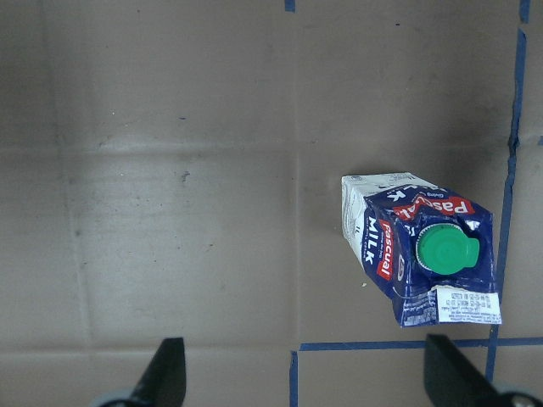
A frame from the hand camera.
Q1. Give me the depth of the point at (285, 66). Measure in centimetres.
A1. 40.7

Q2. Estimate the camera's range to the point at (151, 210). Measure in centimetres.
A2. 43.9

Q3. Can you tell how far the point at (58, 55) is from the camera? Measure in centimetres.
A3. 40.5

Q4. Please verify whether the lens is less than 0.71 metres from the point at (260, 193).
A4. yes

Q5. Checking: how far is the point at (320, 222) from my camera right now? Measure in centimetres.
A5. 44.2

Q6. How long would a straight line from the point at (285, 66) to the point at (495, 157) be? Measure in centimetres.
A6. 24.7

